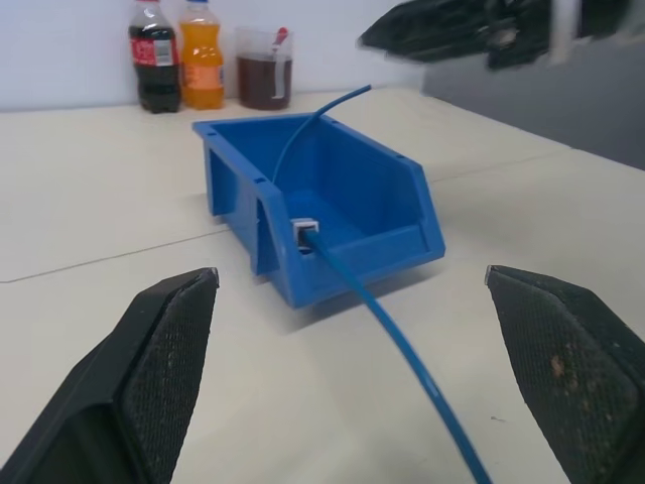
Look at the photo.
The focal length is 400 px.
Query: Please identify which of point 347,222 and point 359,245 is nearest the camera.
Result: point 359,245
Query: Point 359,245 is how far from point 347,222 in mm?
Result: approximately 100 millimeters
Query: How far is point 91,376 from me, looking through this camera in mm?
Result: approximately 60 millimeters
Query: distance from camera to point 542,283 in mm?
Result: approximately 82 millimeters
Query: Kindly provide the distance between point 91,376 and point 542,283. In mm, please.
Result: approximately 85 millimeters
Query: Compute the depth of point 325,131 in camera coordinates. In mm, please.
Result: approximately 350 millimeters
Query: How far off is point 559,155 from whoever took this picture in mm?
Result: approximately 586 millimeters
